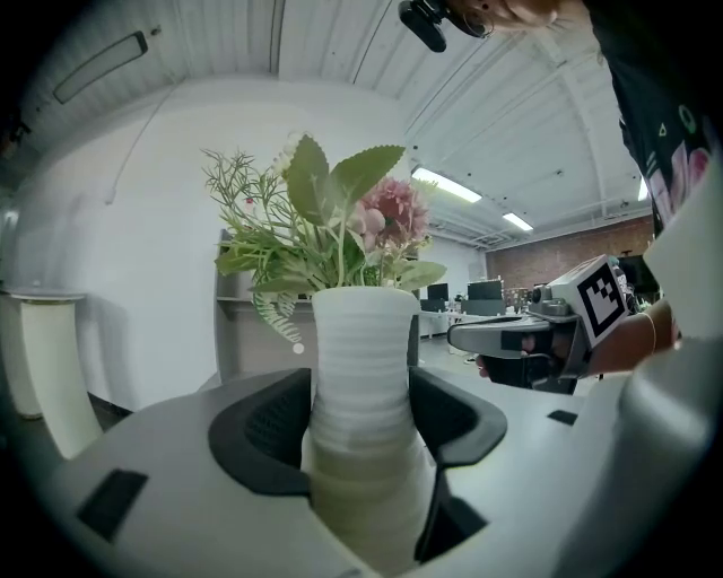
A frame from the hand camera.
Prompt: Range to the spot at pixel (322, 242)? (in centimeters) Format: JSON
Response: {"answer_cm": 9.9}

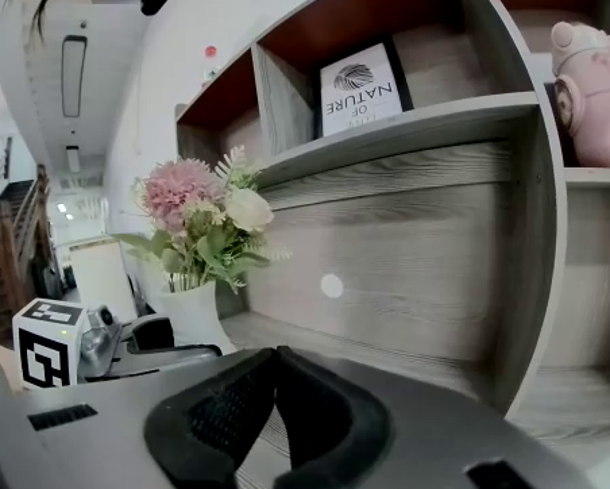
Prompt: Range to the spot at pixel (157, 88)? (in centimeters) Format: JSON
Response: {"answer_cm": 76.7}

